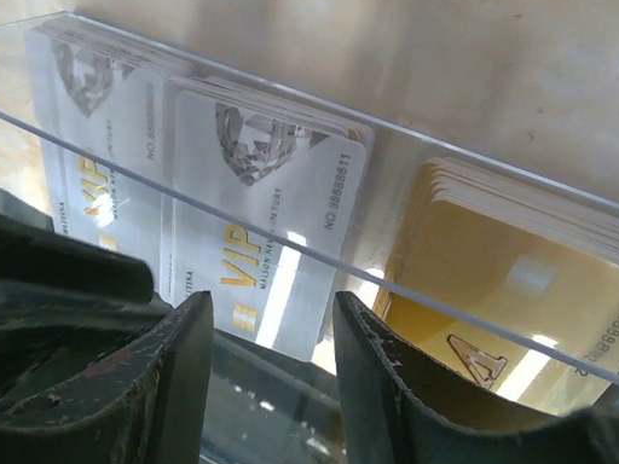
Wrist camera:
What's the distance from my viewpoint to the point at (582, 239), in mm? No need to be exact. Don't use digits. One hundred sixteen millimetres
What's the distance from my viewpoint to the point at (232, 259), in mm? No need to be exact. Don't use digits. One hundred seventy-one millimetres
What's the distance from my viewpoint to the point at (161, 106), in mm? No need to be exact. Don't use digits. One hundred fifty millimetres
What's the distance from my viewpoint to the point at (45, 264), in mm? No need to be exact. Don't use digits. One hundred thirty millimetres
What's the distance from my viewpoint to the point at (347, 326), in mm? No need to be exact. Don't use digits. One hundred nineteen millimetres
